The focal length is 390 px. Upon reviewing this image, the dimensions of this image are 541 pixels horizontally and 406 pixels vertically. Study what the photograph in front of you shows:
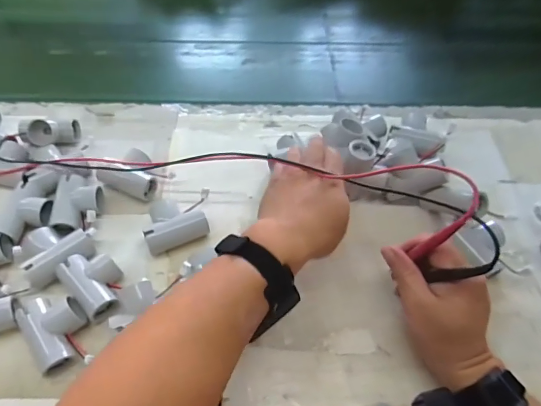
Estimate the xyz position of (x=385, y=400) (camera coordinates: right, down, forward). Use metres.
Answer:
(0.112, 0.193, 0.389)

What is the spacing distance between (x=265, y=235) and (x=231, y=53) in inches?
18.51

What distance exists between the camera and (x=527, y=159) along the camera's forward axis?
55.7 cm

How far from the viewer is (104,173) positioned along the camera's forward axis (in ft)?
1.648

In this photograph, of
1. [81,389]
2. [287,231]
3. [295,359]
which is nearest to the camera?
[81,389]

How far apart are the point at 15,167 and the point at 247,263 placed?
1.212 feet

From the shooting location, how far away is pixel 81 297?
411mm

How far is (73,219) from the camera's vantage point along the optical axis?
468 mm

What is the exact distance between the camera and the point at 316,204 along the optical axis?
388 millimetres

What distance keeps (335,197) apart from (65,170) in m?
0.348

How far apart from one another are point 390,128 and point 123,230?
39.2cm

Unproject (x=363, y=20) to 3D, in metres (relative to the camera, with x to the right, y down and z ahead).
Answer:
(0.244, -0.479, 1.046)

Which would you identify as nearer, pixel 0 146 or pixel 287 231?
pixel 287 231

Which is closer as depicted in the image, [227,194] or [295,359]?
[295,359]

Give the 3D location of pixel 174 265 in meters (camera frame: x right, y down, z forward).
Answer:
(-0.115, 0.075, 0.464)

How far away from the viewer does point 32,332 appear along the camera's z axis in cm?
38.5

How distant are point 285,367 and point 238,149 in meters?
0.310

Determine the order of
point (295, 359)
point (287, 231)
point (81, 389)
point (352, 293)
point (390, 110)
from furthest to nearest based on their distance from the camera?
point (390, 110)
point (352, 293)
point (295, 359)
point (287, 231)
point (81, 389)

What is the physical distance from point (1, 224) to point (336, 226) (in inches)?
15.33

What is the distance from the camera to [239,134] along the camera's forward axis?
23.28 inches

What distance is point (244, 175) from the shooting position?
54.1cm

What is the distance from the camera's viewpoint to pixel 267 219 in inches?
14.31

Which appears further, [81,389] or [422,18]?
[422,18]
